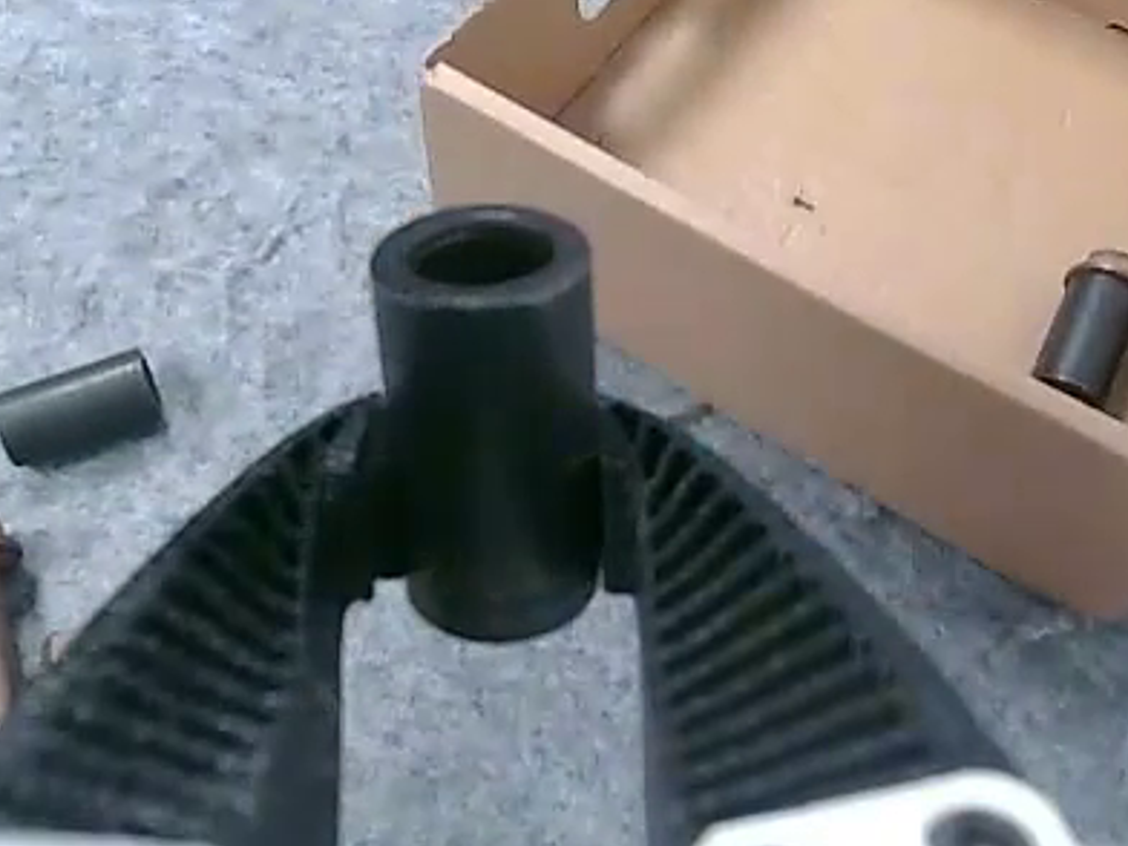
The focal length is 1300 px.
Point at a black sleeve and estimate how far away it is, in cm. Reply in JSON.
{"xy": [487, 335], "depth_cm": 11.7}
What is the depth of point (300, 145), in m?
0.365
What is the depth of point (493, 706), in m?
0.278
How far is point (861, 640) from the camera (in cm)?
9.9
